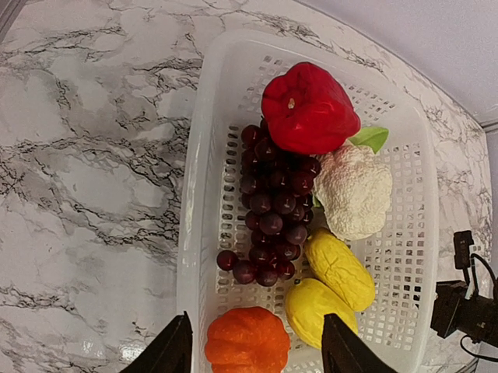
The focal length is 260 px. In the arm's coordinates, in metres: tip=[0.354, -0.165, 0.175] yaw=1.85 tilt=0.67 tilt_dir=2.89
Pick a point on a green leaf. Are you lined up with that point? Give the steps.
Green leaf: pixel (370, 136)
Going straight down, the gripper lands at: (193, 266)
Offset right in the picture ~ 0.198 m
Offset up in the picture ~ 0.144 m
Picture right, in the arm's axes = (cos(yaw), sin(yaw)) = (cos(1.85), sin(1.85)) = (-0.276, 0.961)
Picture up, in the arm's axes = (-sin(yaw), cos(yaw)) = (-0.961, -0.276)
Move = offset right * picture right + offset up * picture up = 0.198 * (-0.276, 0.961) + 0.144 * (-0.961, -0.276) = (-0.193, 0.151) m
Goal = tip + move = (0.354, -0.165) + (-0.193, 0.151) = (0.161, -0.014) m
Distance to move = sqrt((-0.193)**2 + 0.151**2) = 0.245 m
Lined up (within 0.02 m)? 0.245 >= 0.02, so no
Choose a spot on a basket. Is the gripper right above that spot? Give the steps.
Basket: pixel (244, 58)
Going straight down, the gripper lands at: (193, 266)
Offset right in the picture ~ 0.024 m
Offset up in the picture ~ 0.176 m
Picture right, in the arm's axes = (cos(yaw), sin(yaw)) = (cos(1.85), sin(1.85)) = (-0.276, 0.961)
Picture up, in the arm's axes = (-sin(yaw), cos(yaw)) = (-0.961, -0.276)
Move = offset right * picture right + offset up * picture up = 0.024 * (-0.276, 0.961) + 0.176 * (-0.961, -0.276) = (-0.176, -0.026) m
Goal = tip + move = (0.354, -0.165) + (-0.176, -0.026) = (0.178, -0.191) m
Distance to move = sqrt((-0.176)**2 + (-0.026)**2) = 0.178 m
Lined up (within 0.02 m)? 0.178 >= 0.02, so no
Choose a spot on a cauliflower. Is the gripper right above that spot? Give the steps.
Cauliflower: pixel (353, 183)
Going straight down, the gripper lands at: (193, 266)
Offset right in the picture ~ 0.125 m
Offset up in the picture ~ 0.077 m
Picture right, in the arm's axes = (cos(yaw), sin(yaw)) = (cos(1.85), sin(1.85)) = (-0.276, 0.961)
Picture up, in the arm's axes = (-sin(yaw), cos(yaw)) = (-0.961, -0.276)
Move = offset right * picture right + offset up * picture up = 0.125 * (-0.276, 0.961) + 0.077 * (-0.961, -0.276) = (-0.108, 0.099) m
Goal = tip + move = (0.354, -0.165) + (-0.108, 0.099) = (0.246, -0.066) m
Distance to move = sqrt((-0.108)**2 + 0.099**2) = 0.147 m
Lined up (within 0.02 m)? 0.147 >= 0.02, so no
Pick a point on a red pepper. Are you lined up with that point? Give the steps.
Red pepper: pixel (308, 112)
Going straight down, the gripper lands at: (193, 266)
Offset right in the picture ~ 0.068 m
Offset up in the picture ~ 0.124 m
Picture right, in the arm's axes = (cos(yaw), sin(yaw)) = (cos(1.85), sin(1.85)) = (-0.276, 0.961)
Picture up, in the arm's axes = (-sin(yaw), cos(yaw)) = (-0.961, -0.276)
Move = offset right * picture right + offset up * picture up = 0.068 * (-0.276, 0.961) + 0.124 * (-0.961, -0.276) = (-0.138, 0.031) m
Goal = tip + move = (0.354, -0.165) + (-0.138, 0.031) = (0.216, -0.134) m
Distance to move = sqrt((-0.138)**2 + 0.031**2) = 0.141 m
Lined up (within 0.02 m)? 0.141 >= 0.02, so no
